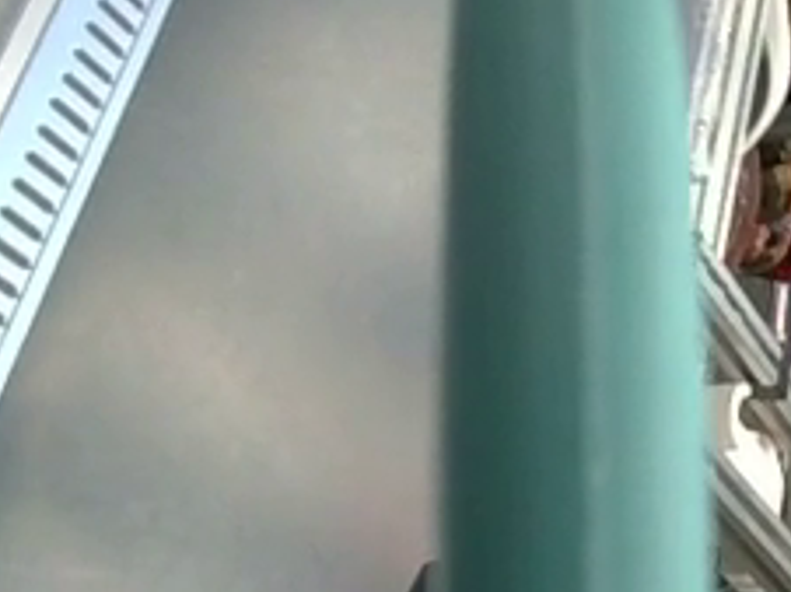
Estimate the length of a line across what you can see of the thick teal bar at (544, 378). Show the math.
True size ≈ 1.2 cm
Opposite edges: (446, 378), (698, 378)
Size in the image = 698 - 446 = 252 px
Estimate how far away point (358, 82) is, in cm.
60.4
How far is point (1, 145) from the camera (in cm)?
44.4
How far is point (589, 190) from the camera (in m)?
0.062
